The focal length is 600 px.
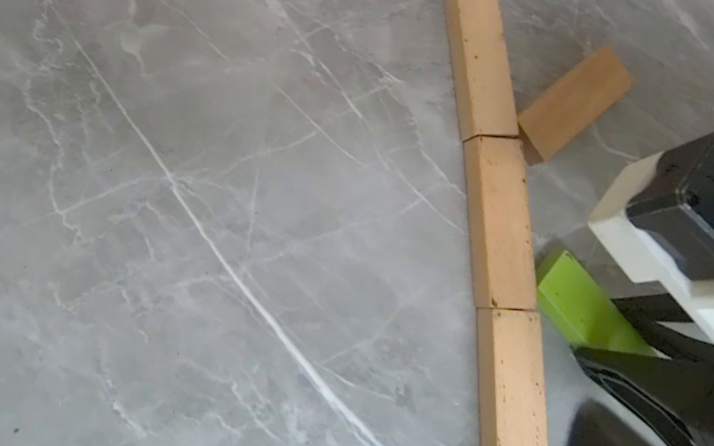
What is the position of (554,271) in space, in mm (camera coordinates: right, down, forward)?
(90, 18, 308)

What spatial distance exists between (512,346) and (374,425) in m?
0.070

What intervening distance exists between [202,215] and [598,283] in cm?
20.2

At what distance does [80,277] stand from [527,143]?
22.1 cm

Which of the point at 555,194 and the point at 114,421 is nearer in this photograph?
the point at 114,421

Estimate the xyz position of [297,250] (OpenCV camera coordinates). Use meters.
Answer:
(-0.029, 0.010, 0.279)

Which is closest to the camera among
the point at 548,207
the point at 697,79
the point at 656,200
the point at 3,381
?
the point at 656,200

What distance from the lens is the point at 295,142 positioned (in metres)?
0.284

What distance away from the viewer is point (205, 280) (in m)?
0.264

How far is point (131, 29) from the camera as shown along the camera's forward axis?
0.262 metres

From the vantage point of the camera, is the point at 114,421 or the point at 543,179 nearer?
the point at 114,421

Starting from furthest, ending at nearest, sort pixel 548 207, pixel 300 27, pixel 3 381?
pixel 548 207
pixel 300 27
pixel 3 381

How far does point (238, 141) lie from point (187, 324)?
79mm

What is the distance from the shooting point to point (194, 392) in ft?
0.846

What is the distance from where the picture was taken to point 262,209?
275 millimetres

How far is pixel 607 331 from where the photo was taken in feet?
1.031

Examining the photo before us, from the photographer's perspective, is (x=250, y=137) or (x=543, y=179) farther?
(x=543, y=179)

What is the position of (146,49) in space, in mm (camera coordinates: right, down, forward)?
(-100, -76, 263)

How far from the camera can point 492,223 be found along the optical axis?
0.978ft

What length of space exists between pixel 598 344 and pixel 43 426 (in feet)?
0.806

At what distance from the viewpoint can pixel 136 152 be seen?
0.846 ft

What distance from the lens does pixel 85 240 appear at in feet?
0.812

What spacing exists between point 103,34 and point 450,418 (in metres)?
0.228
